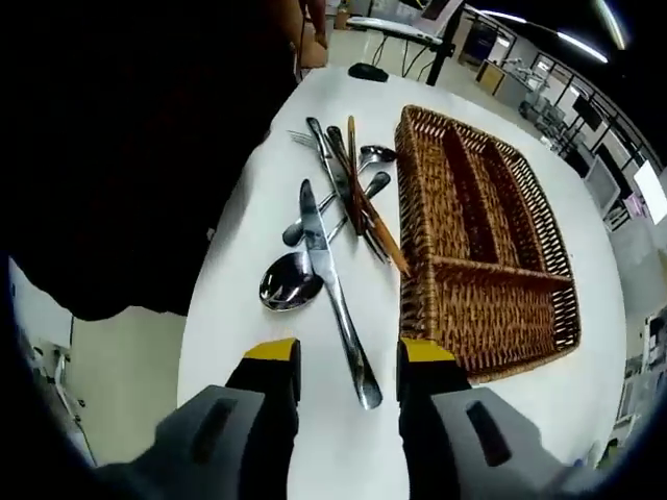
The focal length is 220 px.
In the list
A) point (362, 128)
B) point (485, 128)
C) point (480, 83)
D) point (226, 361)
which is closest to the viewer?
point (226, 361)

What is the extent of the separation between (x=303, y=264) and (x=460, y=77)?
5491 mm

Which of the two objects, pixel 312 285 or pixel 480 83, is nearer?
pixel 312 285

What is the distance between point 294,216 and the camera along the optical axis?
222 millimetres

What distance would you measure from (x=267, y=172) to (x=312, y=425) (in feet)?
0.891

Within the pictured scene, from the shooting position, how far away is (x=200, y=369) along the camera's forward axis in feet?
0.463

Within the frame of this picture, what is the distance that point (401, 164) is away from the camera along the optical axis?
25.6 centimetres

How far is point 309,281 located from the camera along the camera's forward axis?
0.178 m

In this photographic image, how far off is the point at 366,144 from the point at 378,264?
0.181 meters

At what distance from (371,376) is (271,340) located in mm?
89

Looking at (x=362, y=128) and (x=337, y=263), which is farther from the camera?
(x=362, y=128)

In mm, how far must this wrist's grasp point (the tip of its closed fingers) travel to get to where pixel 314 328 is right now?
64

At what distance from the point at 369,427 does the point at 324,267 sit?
0.501 ft

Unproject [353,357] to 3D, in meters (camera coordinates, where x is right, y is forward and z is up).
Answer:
(0.007, 0.161, -0.093)

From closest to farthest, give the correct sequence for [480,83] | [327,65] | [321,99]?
[321,99], [327,65], [480,83]

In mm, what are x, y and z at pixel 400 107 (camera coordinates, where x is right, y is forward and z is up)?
(110, 369, 271)

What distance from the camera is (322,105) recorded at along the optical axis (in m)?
0.332

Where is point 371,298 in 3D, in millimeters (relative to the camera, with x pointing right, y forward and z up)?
(23, 194, -50)

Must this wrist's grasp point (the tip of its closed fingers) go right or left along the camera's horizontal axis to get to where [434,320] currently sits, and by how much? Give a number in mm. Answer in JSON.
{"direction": "right", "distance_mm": 50}

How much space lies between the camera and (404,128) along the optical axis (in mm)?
257

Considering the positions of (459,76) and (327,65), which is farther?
(459,76)

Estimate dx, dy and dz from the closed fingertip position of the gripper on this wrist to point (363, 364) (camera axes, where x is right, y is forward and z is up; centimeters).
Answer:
(0.3, 3.2, -4.3)

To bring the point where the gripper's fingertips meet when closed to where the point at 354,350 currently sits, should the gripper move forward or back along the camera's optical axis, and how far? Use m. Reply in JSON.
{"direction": "forward", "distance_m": 0.036}

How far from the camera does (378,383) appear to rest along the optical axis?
0.159m

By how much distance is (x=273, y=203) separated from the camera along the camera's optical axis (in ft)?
0.743

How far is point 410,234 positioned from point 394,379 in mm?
134

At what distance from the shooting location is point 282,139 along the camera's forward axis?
27.7 centimetres
